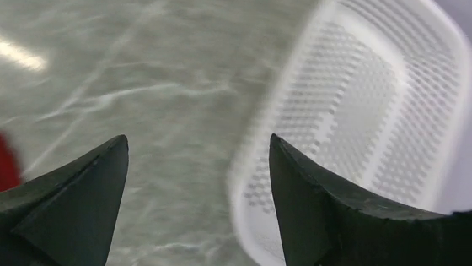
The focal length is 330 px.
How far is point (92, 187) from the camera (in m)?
0.104
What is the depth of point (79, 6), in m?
0.351
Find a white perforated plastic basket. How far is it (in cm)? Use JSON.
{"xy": [369, 97], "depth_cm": 45.5}
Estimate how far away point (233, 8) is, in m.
0.407
